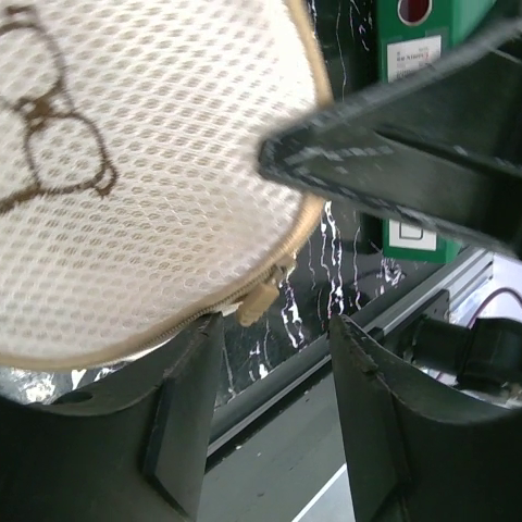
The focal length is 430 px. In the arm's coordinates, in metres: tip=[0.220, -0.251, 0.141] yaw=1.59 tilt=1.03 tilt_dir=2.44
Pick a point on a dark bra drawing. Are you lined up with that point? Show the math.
Dark bra drawing: at (53, 108)
Where the gripper would land if lowered straight down: (103, 271)
Error right in the picture ≈ -0.058 m
Error up in the picture ≈ 0.067 m
Picture right, in the arm's axes = (cos(yaw), sin(yaw)) = (cos(1.59), sin(1.59)) = (-0.019, 1.000)
Picture up, in the arm's axes = (-sin(yaw), cos(yaw)) = (-1.000, -0.019)
Move = error right × picture right + error up × picture up = -0.058 × (-0.019, 1.000) + 0.067 × (-1.000, -0.019) = (-0.066, -0.059) m
Target = tip + move = (0.220, -0.251) + (-0.066, -0.059) = (0.154, -0.310) m
Distance to move = √((-0.066)² + (-0.059)²) = 0.089 m
Lined up (within 0.02 m)? 0.089 ≥ 0.02, so no
